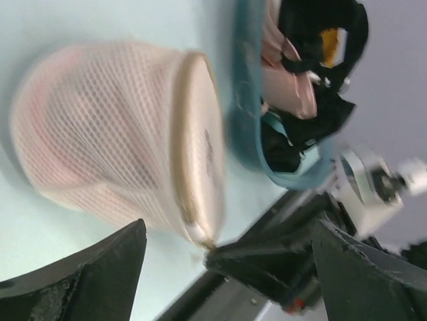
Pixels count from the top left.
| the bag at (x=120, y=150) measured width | 17.9cm |
